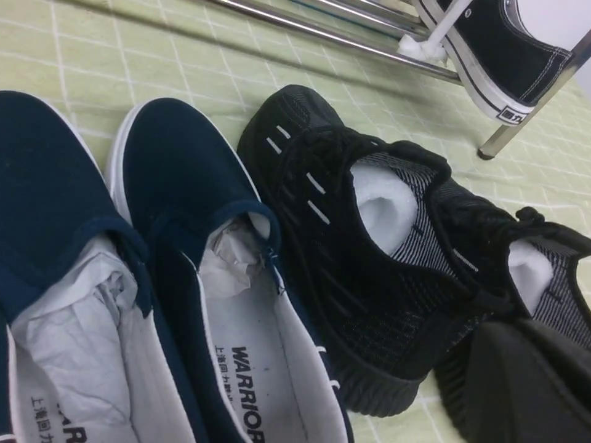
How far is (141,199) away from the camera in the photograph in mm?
301

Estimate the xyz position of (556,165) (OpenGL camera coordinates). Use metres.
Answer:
(0.363, 0.078, -0.778)

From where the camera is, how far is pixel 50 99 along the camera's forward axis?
1.236ft

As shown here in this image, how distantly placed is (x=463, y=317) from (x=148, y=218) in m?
0.178

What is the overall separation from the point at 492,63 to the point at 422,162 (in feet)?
0.844

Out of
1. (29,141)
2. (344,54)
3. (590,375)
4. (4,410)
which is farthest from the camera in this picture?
(344,54)

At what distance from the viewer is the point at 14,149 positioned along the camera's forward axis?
26.4 centimetres

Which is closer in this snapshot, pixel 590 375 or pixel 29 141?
pixel 590 375

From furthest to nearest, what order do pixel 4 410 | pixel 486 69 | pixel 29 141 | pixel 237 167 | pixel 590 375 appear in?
pixel 486 69
pixel 237 167
pixel 29 141
pixel 4 410
pixel 590 375

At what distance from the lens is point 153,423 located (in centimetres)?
22.2

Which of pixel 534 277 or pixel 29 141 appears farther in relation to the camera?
pixel 534 277

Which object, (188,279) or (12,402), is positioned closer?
(12,402)

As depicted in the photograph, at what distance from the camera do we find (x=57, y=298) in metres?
0.227

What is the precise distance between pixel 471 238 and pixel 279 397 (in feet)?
0.539

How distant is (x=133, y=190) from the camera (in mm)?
309

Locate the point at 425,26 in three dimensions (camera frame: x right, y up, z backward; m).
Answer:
(0.156, 0.235, -0.673)

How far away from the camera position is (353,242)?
302 millimetres

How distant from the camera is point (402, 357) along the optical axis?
0.303 m

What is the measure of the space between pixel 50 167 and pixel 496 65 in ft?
1.438

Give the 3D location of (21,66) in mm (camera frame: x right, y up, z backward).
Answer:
(-188, 107, -386)

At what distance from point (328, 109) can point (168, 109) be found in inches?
5.31

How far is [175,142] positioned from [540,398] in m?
0.267

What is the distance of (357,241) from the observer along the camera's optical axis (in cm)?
30.0
